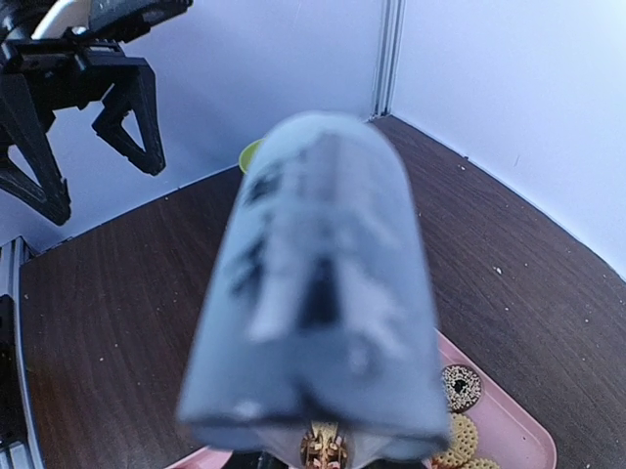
Operator: How much depth separates pixel (526, 354) from pixel (299, 24), in cm? Round it.
Robot: 17 cm
Operator: In this picture, how far from the camera is pixel (584, 345), in cm? Round it.
Robot: 28 cm
Operator: Compared with pixel (187, 152), is pixel (354, 82) closer to the camera? Reply YES or NO.
Robot: NO
